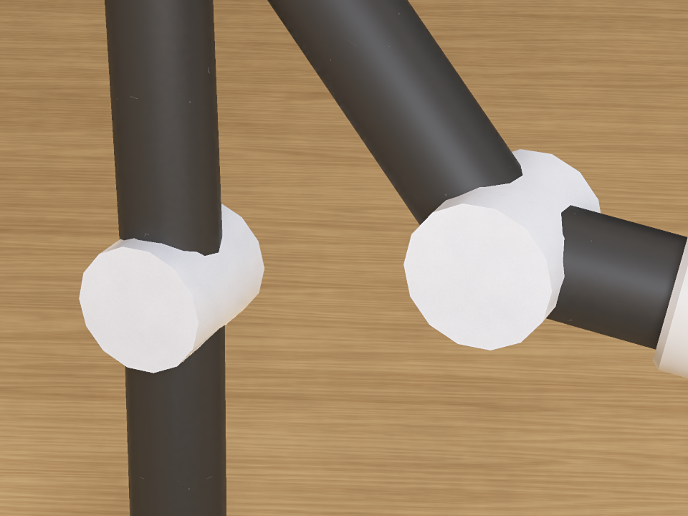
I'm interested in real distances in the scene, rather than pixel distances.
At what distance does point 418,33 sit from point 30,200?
31.23 inches

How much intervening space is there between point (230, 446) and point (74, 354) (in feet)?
0.53

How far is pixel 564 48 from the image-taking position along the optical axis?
193.0cm

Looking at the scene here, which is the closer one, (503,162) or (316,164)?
(503,162)

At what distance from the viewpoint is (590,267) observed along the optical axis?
30.90 inches

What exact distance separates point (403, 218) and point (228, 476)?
41.4 centimetres

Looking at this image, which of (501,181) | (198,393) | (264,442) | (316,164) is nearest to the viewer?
(501,181)

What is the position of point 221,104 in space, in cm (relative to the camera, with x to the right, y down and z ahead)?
(-10.9, -13.6, 176.2)

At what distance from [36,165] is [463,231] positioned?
891 mm

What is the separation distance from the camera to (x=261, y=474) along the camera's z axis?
1165 millimetres

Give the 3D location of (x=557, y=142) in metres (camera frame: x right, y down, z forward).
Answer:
(0.182, -0.098, 1.687)

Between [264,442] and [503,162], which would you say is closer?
[503,162]

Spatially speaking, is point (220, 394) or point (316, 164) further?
point (316, 164)

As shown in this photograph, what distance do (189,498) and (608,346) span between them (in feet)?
1.48

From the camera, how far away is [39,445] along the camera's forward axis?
3.912ft

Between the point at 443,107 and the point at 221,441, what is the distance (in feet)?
0.80

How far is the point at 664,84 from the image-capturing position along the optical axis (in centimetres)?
183.3

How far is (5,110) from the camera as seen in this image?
174.1 cm

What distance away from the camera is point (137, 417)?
948 mm

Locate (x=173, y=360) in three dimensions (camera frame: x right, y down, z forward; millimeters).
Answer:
(-78, 47, 912)

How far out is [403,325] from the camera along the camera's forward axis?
4.439ft

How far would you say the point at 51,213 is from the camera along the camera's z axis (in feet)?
5.01

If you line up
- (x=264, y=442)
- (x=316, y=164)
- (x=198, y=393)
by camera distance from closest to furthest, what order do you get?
(x=198, y=393) < (x=264, y=442) < (x=316, y=164)
